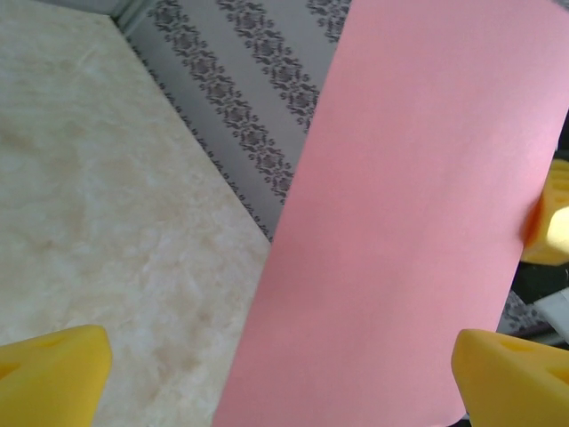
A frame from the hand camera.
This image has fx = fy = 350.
measured fingertip distance to the pink sheet at (410, 251) (centimeters)	7.3
